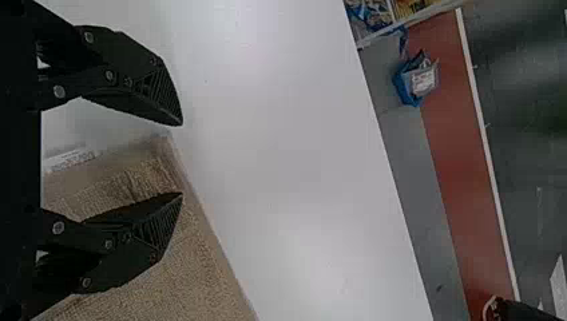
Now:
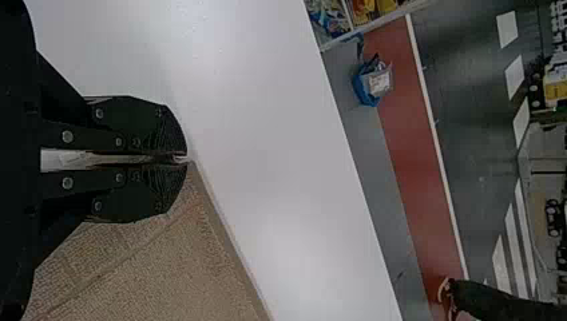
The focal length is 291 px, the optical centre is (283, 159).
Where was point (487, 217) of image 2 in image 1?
[545, 234]
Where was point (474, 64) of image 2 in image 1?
[534, 64]
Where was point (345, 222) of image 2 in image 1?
[374, 218]
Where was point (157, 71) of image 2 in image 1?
[163, 32]
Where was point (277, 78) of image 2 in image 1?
[300, 50]
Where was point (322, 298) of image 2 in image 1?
[343, 301]
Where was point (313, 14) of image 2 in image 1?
[353, 7]
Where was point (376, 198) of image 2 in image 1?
[415, 204]
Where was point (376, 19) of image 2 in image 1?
[421, 10]
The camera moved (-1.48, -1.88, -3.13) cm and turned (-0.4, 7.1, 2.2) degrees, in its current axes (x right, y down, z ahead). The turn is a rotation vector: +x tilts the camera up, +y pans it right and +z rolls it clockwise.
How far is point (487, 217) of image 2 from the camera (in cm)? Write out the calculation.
Match in image 1: (545, 234)
Lens distortion: small
Corrected for the turn = (545, 234) rotated by (0.4, -7.1, -2.2) degrees = (488, 216)
Disparity in x = 488 − 487 = 1 px, too small to triangulate
Depth ≈ 364.9 cm
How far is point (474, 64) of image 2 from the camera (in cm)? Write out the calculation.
Match in image 1: (534, 64)
Lens distortion: small
Corrected for the turn = (534, 64) rotated by (0.4, -7.1, -2.2) degrees = (474, 62)
Disparity in y = 62 − 64 = -2 px, too small to triangulate
Depth ≈ 374.5 cm
